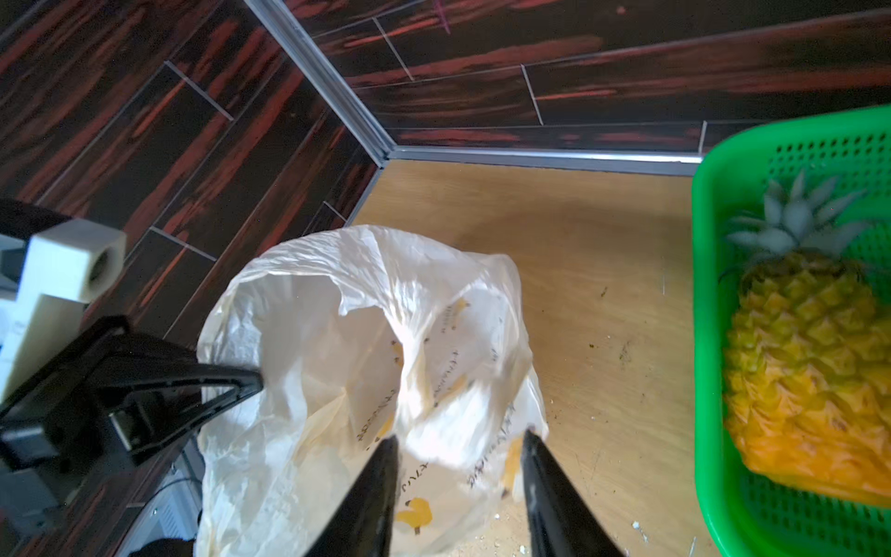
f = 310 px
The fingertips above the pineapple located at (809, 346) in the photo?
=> no
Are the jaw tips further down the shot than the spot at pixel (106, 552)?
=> no
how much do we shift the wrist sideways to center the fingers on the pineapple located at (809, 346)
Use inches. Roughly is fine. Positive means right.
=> 10
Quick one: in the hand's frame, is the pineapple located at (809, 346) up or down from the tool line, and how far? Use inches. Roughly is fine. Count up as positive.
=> -2
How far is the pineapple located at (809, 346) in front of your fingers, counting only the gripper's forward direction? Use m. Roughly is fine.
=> 0.11
